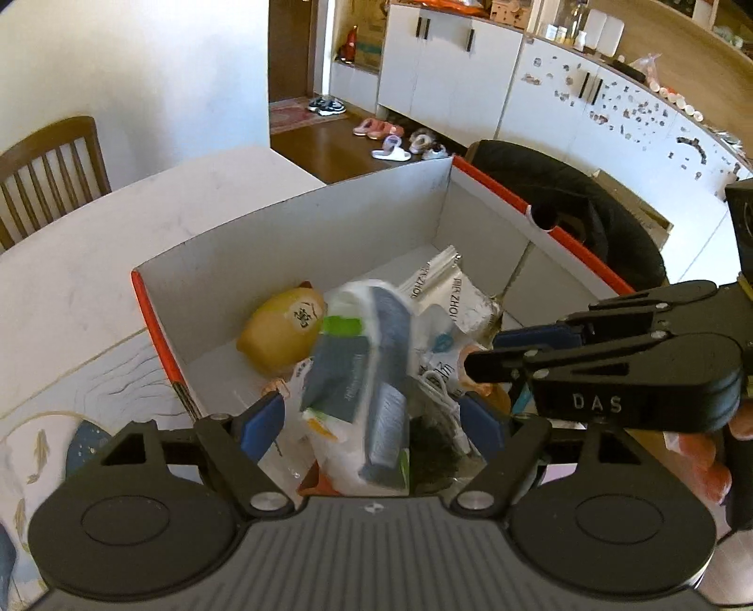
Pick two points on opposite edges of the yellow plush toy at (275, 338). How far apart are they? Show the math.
Real span ≈ 7.2 cm
Opposite edges: (249, 361), (323, 298)
Span in pixels = √((323 − 249)² + (361 − 298)²) = 97 px
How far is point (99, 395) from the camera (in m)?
0.22
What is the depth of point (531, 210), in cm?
25.7
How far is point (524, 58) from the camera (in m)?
1.28
